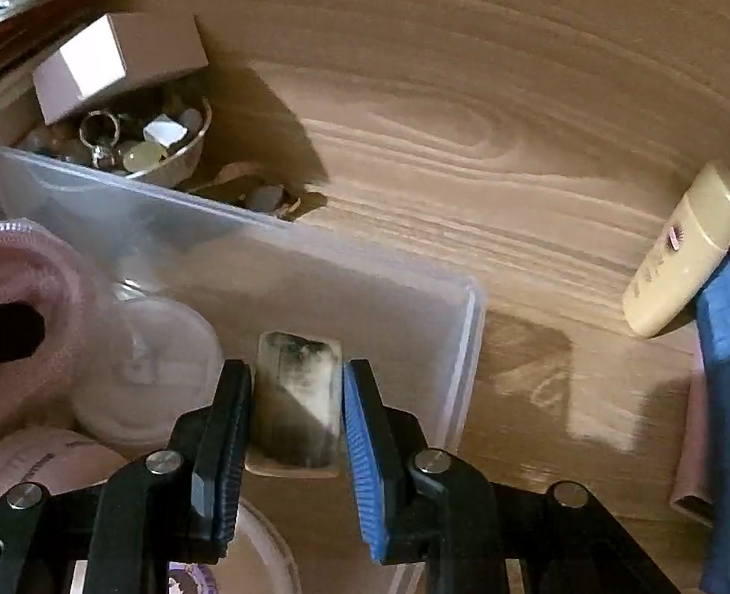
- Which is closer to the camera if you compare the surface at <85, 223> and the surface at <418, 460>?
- The surface at <418, 460>, by the look of it.
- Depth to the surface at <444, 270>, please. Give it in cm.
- Estimated at 14.5 cm.
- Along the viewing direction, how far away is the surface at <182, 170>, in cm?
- Close to 21.3 cm.
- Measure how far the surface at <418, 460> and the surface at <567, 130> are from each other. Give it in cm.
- It comes to 19.5 cm.
